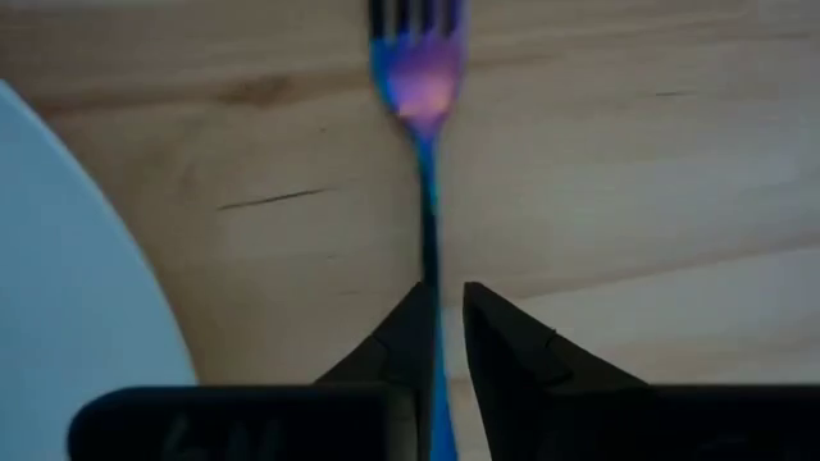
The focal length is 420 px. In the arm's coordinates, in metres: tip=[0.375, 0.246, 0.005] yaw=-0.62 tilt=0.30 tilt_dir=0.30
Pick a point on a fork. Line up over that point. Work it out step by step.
Fork: pixel (420, 88)
Spot straight below the gripper: (445, 301)
Offset right in the picture ≈ -0.009 m
Offset up in the picture ≈ 0.055 m
Picture right, in the arm's axes = (cos(yaw), sin(yaw)) = (cos(-0.62), sin(-0.62)) = (0.814, -0.581)
Picture up, in the arm's axes = (-sin(yaw), cos(yaw)) = (0.581, 0.814)
Move = offset right * picture right + offset up * picture up = -0.009 * (0.814, -0.581) + 0.055 * (0.581, 0.814) = (0.025, 0.050) m
Target = tip + move = (0.375, 0.246) + (0.025, 0.050) = (0.400, 0.296) m
Length of the move = sqrt(0.025^2 + 0.050^2) = 0.056 m
Lined up to begin with (within 0.02 m)? 0.056 >= 0.02, so no
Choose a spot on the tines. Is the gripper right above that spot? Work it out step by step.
Tines: pixel (413, 19)
Spot straight below the gripper: (445, 301)
Offset right in the picture ≈ -0.010 m
Offset up in the picture ≈ 0.070 m
Picture right, in the arm's axes = (cos(yaw), sin(yaw)) = (cos(-0.62), sin(-0.62)) = (0.814, -0.581)
Picture up, in the arm's axes = (-sin(yaw), cos(yaw)) = (0.581, 0.814)
Move = offset right * picture right + offset up * picture up = -0.010 * (0.814, -0.581) + 0.070 * (0.581, 0.814) = (0.033, 0.063) m
Target = tip + move = (0.375, 0.246) + (0.033, 0.063) = (0.408, 0.309) m
Length of the move = sqrt(0.033^2 + 0.063^2) = 0.071 m
Lined up (within 0.02 m)? 0.071 >= 0.02, so no
